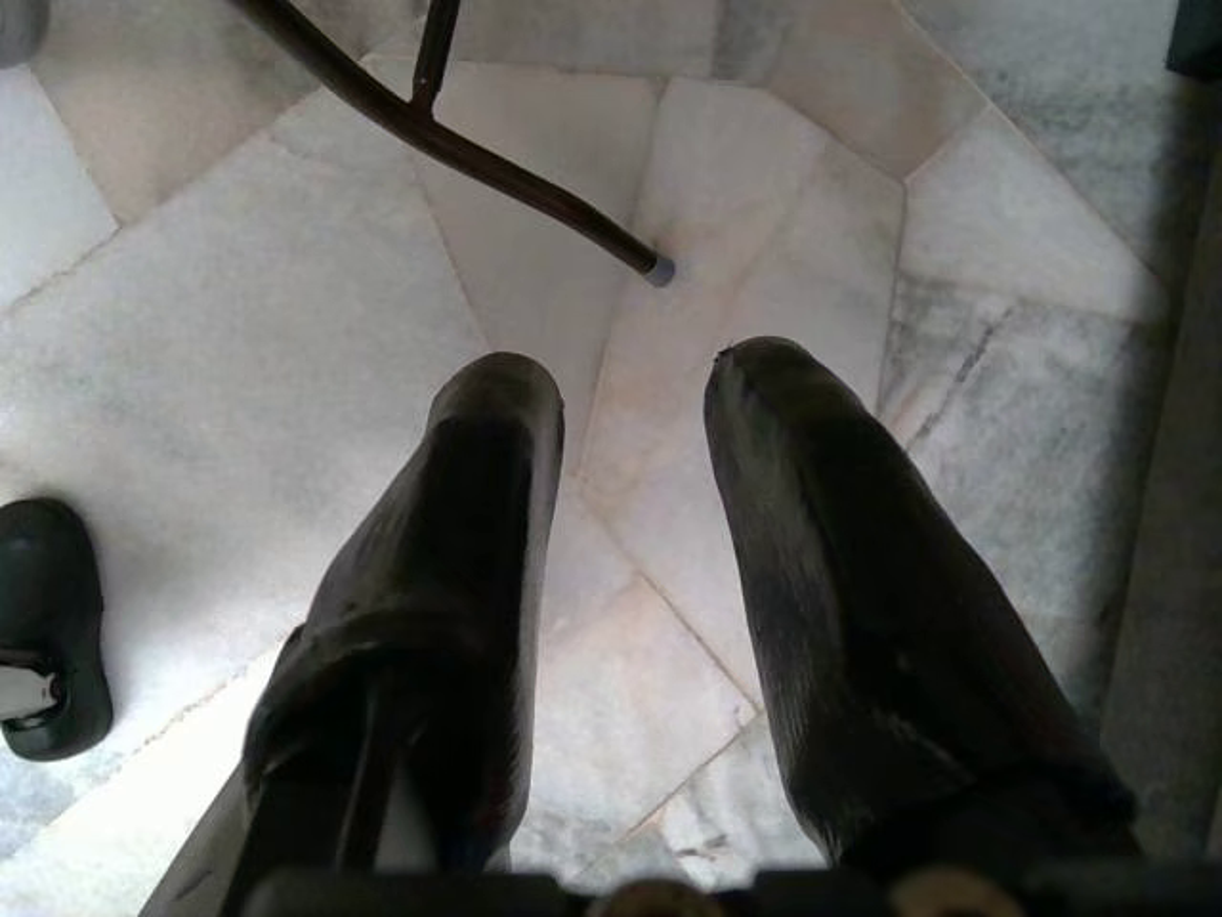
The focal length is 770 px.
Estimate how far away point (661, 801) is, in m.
0.656
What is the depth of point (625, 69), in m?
0.646
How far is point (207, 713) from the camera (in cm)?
60.7
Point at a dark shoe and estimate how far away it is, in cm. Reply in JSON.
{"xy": [48, 621], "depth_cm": 55.0}
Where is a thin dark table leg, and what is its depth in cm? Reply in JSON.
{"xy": [476, 151], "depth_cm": 46.9}
